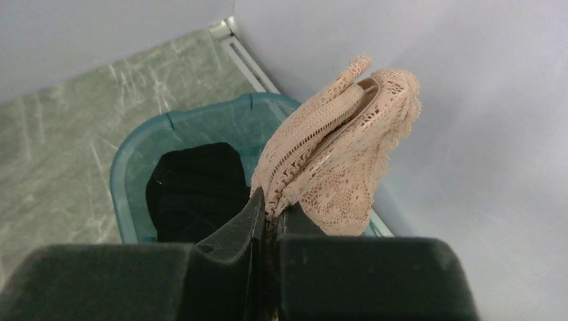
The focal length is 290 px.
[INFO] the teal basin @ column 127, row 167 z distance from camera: 30 cm.
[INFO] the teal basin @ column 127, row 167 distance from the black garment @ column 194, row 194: 7 cm.
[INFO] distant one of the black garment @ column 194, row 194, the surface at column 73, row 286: The black garment @ column 194, row 194.
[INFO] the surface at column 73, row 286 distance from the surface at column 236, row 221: 7 cm.
